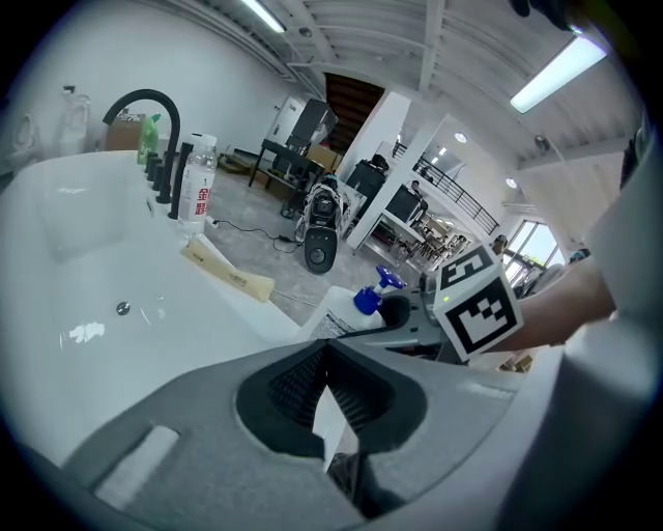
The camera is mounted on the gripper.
As the crow flies, the point at (335, 230) to the bottle seen at (352, 308) is 1.33 m.
Seen from the camera, the point at (320, 213) lies further off than the bottle seen at (352, 308) by about 1.29 m.
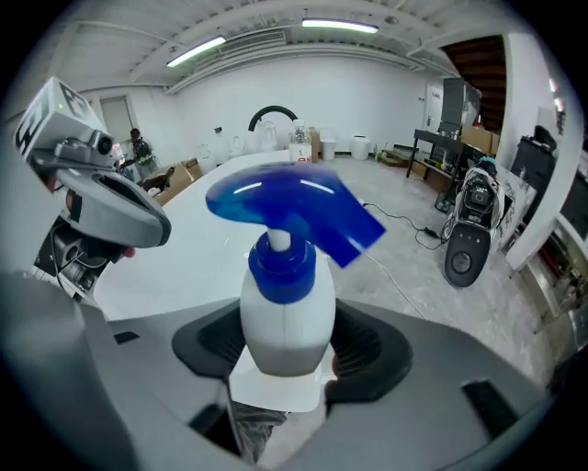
As the crow flies, the point at (373, 162) to the point at (266, 150) is 2.54 m.
